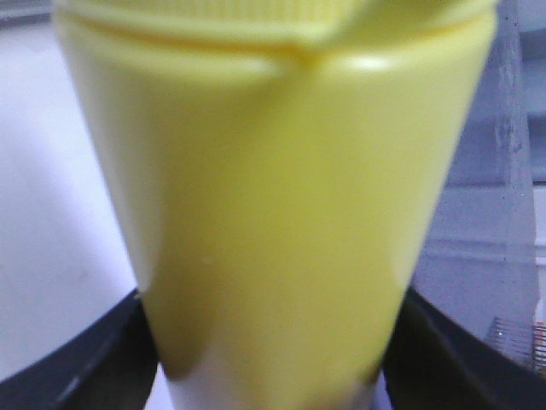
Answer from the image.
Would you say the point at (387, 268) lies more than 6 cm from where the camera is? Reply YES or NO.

YES

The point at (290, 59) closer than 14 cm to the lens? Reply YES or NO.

YES

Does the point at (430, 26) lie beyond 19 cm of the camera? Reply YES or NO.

NO

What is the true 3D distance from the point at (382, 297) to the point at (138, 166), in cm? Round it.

The real-world distance between the point at (382, 297) and the point at (138, 166) is approximately 5 cm.

